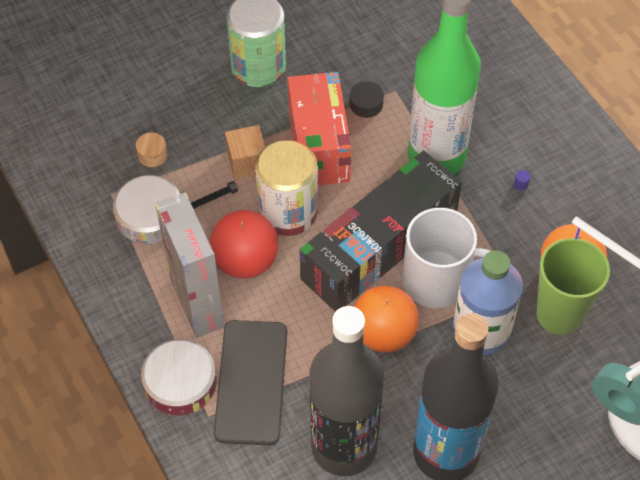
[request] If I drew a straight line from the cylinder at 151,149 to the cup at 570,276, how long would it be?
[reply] 0.58 m
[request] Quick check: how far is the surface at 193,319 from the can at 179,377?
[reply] 0.07 m
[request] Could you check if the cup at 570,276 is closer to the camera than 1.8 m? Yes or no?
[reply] yes
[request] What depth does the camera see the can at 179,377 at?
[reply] 1.48 m
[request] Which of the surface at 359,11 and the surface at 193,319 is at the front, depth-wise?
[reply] the surface at 193,319
